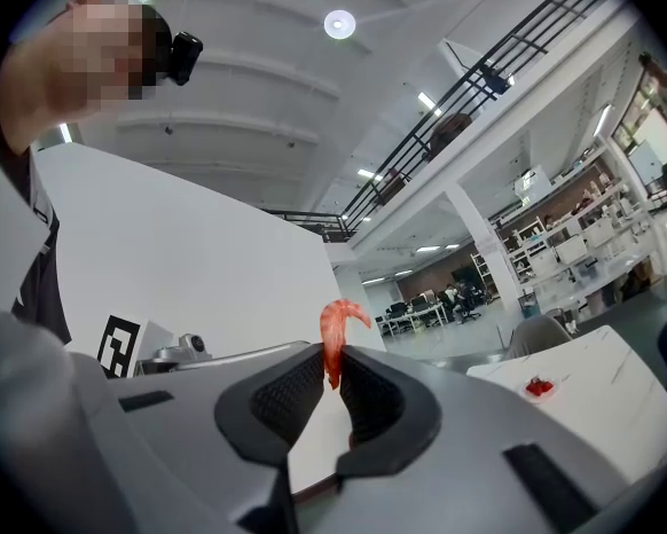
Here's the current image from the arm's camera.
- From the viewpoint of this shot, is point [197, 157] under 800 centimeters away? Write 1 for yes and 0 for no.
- 1
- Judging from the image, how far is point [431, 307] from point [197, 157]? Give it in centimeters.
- about 850.2 centimeters
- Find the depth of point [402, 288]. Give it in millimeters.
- about 7013 millimeters
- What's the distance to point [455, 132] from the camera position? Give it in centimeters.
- about 202.2 centimeters
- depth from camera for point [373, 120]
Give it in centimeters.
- about 326.5 centimeters
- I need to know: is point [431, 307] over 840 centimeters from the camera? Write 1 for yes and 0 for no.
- 0
